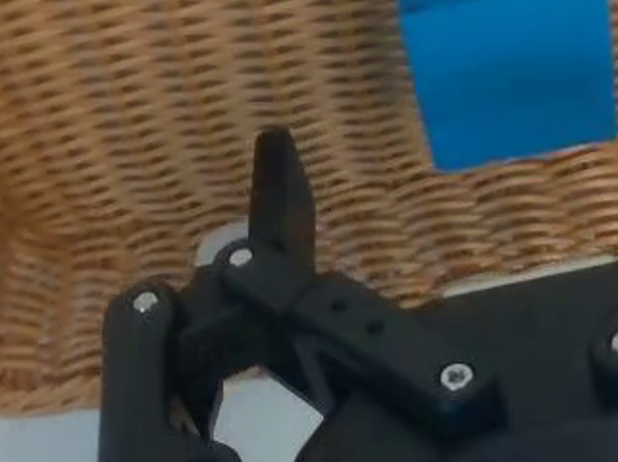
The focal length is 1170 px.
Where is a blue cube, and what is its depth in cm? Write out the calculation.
Location: (503, 25)
Edges: (404, 53), (611, 8)
Apparent span = sqrt((611 - 404)**2 + (53 - 8)**2) = 212 px
Physical span ~ 5.1 cm
Depth = focal length * physical span / apparent span = 1170 * 5.1 / 212 = 28.1 cm
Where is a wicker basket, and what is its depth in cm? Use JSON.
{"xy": [6, 74], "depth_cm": 35.4}
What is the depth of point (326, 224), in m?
0.386
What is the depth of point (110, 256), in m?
0.396
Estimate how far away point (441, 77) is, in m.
0.296
